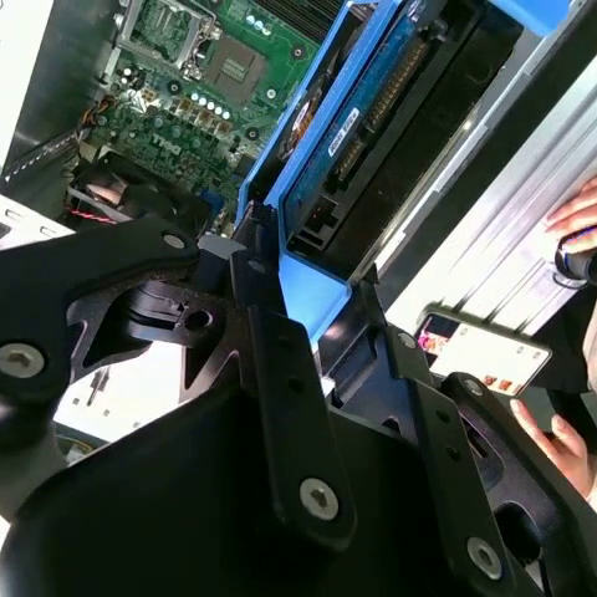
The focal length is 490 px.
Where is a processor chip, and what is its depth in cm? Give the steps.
Pixel: (235, 71)
Edges: (221, 92), (247, 46)
Size in the image = sqrt((247 - 221)^2 + (92 - 46)^2) = 53 px
Actual size ≈ 4.1 cm
Depth = focal length * actual size / size in the image = 490 * 4.1 / 53 = 37.9 cm
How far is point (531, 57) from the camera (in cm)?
26.5
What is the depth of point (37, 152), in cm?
34.8
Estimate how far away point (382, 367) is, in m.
0.12
